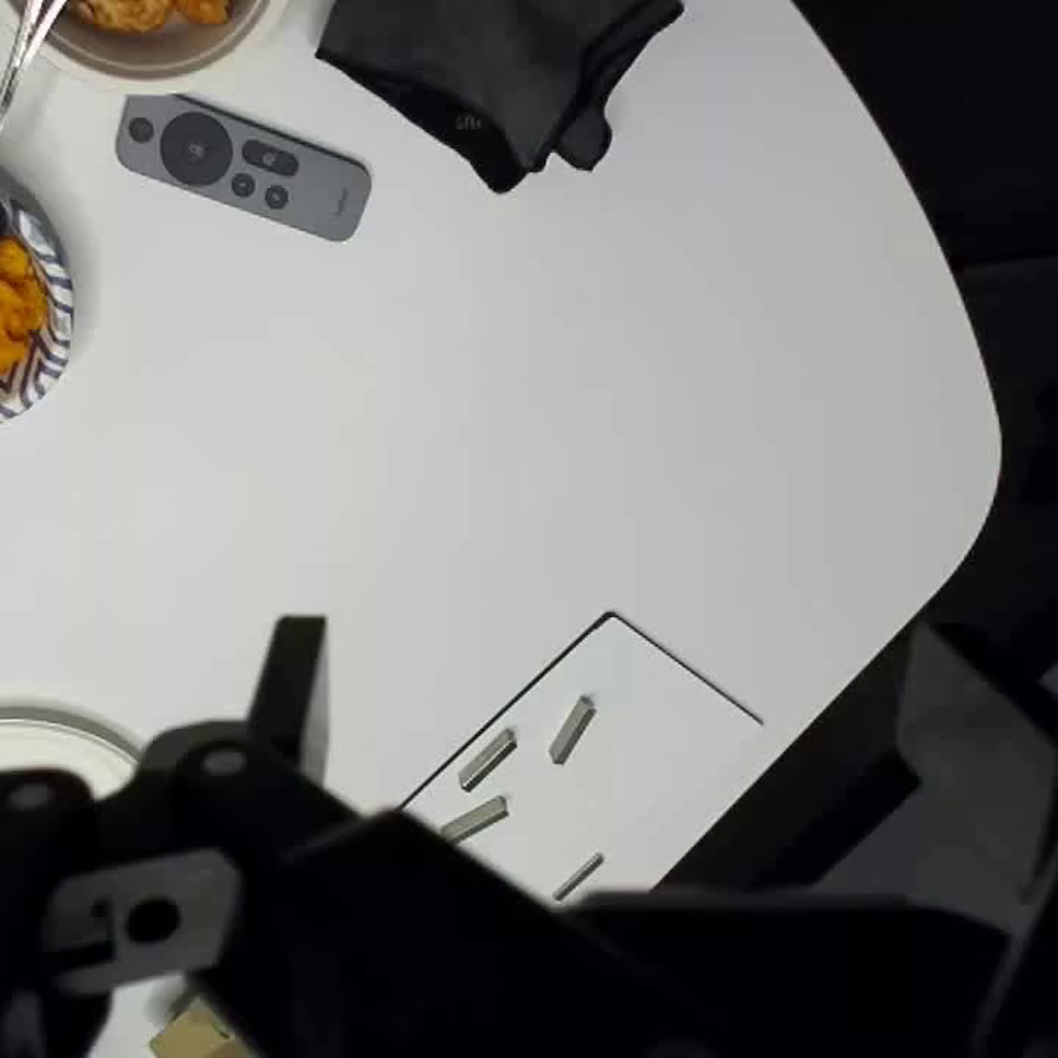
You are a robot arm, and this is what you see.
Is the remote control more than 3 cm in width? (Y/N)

Y

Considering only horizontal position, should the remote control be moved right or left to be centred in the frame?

right

